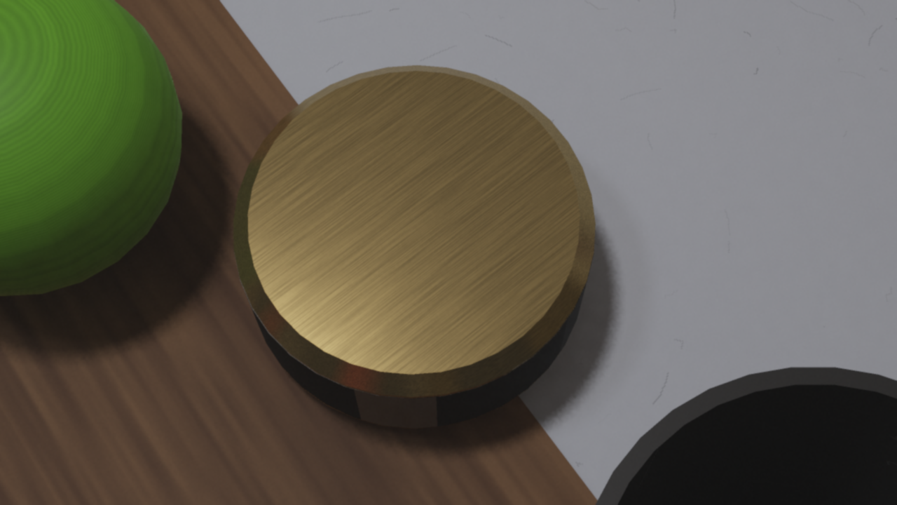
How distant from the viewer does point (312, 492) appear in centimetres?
31.1

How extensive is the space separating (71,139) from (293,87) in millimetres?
89

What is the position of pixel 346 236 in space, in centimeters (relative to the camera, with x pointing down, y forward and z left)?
(-0.4, 29.8, 2.3)

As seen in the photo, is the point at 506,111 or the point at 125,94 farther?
the point at 506,111

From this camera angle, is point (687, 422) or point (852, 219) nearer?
point (687, 422)

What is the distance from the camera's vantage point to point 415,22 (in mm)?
363

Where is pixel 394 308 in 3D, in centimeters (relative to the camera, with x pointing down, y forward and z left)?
(1.3, 29.2, 1.2)

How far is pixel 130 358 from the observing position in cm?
32.4

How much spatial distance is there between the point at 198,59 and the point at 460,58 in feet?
0.236

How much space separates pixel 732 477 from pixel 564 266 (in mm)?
69

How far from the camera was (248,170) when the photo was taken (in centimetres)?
30.9

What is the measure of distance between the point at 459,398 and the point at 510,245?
0.037m

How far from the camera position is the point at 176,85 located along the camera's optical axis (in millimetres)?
354

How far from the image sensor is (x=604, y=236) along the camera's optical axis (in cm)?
33.8

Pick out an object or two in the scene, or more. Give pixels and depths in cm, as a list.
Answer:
- can [415, 245]: 29.7 cm

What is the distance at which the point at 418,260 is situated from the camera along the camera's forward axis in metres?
0.296

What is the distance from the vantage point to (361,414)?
12.13 inches

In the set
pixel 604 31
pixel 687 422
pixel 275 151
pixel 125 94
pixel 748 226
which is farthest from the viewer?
pixel 604 31
